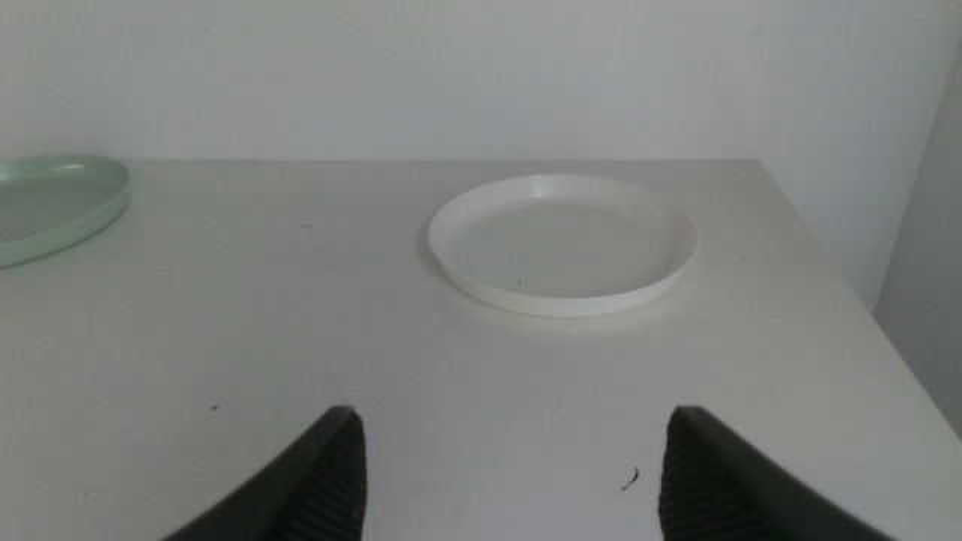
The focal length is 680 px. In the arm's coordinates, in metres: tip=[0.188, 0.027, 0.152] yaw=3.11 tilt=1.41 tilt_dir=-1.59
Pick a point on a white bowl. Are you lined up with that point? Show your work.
White bowl: pixel (561, 245)
Spot straight below the gripper: below the image
Gap right in the image ≈ 0.042 m
Gap up in the image ≈ 0.344 m
Image right, in the arm's axes = (cos(yaw), sin(yaw)) = (cos(3.11), sin(3.11)) = (-1.000, 0.032)
Image up, in the arm's axes = (-sin(yaw), cos(yaw)) = (-0.032, -1.000)
Move = gap right * image right + gap up * image up = 0.042 * (-1.000, 0.032) + 0.344 * (-0.032, -1.000) = (-0.053, -0.343) m
Target = tip + move = (0.188, 0.027) + (-0.053, -0.343) = (0.135, -0.316) m
Distance to move = sqrt((-0.053)^2 + (-0.343)^2) = 0.347 m
Lined up (within 0.02 m)? 0.347 >= 0.02, so no
